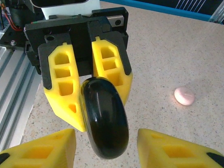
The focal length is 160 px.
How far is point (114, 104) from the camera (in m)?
0.084
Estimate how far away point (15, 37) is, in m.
0.398
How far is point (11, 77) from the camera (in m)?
0.342
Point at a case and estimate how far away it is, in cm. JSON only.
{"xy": [104, 118], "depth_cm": 8.1}
